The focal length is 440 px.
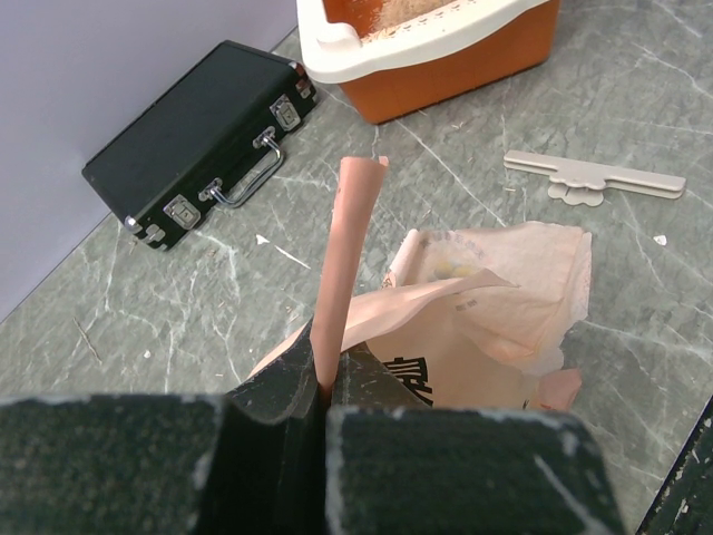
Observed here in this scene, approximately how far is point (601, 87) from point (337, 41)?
0.889 ft

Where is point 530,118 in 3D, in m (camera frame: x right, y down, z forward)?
(0.183, -0.158, 0.452)

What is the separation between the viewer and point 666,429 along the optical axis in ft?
0.916

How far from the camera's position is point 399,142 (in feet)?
1.657

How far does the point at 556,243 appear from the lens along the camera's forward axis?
20.5 cm

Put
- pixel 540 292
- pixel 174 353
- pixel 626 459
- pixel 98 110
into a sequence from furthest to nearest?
pixel 98 110, pixel 174 353, pixel 626 459, pixel 540 292

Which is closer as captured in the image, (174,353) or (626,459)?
(626,459)

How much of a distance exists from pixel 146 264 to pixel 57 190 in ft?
0.644

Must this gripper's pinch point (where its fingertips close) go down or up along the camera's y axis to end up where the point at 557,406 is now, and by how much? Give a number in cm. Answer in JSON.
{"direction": "down", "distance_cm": 7.8}

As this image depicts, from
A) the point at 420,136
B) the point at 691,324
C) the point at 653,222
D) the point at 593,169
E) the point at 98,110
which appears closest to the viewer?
the point at 691,324

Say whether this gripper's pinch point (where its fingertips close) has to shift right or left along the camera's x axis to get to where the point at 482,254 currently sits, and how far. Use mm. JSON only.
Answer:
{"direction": "right", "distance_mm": 69}

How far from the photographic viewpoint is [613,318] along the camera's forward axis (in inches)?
12.79

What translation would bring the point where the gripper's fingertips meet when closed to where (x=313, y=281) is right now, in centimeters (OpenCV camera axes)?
(-3.6, -0.6, 29.7)

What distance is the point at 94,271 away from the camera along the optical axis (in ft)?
1.953

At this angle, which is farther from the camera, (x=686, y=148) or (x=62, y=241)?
(x=62, y=241)

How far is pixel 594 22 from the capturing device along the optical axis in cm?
48.9

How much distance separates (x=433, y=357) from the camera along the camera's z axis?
6.36 inches

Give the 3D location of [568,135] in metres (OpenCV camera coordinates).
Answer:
(0.209, -0.132, 0.424)

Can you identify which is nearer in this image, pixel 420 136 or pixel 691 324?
pixel 691 324

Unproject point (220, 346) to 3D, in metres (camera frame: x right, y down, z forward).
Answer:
(-0.139, 0.078, 0.448)

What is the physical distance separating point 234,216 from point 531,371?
1.432 ft

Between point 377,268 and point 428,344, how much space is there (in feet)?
0.882

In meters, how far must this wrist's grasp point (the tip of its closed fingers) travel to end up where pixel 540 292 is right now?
0.103

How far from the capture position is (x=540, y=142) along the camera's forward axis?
431 mm

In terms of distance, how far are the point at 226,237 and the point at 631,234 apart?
42.1 cm

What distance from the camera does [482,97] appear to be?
493 millimetres

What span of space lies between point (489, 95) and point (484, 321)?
38.0cm
